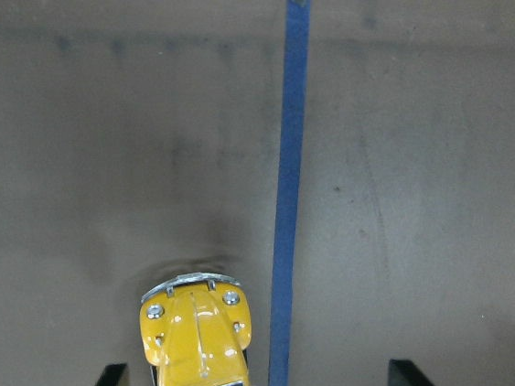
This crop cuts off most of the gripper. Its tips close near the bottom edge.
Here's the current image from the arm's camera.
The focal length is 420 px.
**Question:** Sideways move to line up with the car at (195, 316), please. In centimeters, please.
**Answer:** To line the gripper up with the car, it needs to move 2.4 cm left.

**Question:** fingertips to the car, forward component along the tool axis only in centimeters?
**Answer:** The fingertips would come level with the car after a forward move of 1.9 cm.

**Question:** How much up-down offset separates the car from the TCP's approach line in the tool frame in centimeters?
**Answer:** Aligning the fingers with the car, as seen in the wrist camera, takes a vertical move of 1.7 cm up.

